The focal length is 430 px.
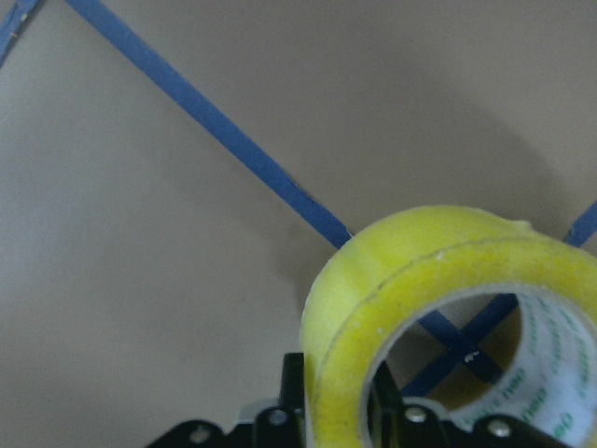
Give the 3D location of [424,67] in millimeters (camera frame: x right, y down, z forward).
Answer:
(49, -62, 175)

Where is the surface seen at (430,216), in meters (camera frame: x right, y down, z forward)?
(0.048, -0.002, 0.166)

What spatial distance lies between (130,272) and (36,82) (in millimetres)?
91

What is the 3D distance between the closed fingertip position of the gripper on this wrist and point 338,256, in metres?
0.048

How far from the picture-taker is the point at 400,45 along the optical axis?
0.572 ft

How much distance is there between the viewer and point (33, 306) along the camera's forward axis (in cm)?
20.3

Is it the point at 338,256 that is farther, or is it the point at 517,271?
the point at 338,256

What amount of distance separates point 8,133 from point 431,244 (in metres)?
0.184

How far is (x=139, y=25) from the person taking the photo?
0.178 meters

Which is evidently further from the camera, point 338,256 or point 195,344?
point 195,344

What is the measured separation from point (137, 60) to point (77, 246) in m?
0.087

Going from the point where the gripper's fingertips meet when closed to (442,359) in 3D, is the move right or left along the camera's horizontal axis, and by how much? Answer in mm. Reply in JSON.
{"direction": "right", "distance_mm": 52}

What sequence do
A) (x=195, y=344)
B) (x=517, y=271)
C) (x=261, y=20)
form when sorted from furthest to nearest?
(x=195, y=344) → (x=261, y=20) → (x=517, y=271)

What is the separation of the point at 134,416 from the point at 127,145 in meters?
0.131

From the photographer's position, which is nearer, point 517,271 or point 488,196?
point 517,271

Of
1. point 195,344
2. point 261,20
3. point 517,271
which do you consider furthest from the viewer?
point 195,344

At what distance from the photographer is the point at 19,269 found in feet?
0.655

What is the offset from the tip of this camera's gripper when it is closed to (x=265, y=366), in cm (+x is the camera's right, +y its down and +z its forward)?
(-2.9, 0.8, 4.2)

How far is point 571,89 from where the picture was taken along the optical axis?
0.174 metres

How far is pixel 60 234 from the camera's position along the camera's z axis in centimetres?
19.6

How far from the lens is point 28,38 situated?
0.181 m

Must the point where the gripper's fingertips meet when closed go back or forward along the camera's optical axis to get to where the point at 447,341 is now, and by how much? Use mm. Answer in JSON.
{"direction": "forward", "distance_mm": 34}

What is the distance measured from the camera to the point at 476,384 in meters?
0.197

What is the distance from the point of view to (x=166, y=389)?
207 mm

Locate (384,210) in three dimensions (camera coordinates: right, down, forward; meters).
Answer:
(0.035, -0.005, 0.186)

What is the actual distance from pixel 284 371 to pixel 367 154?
9.3 centimetres

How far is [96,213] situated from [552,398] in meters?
0.202
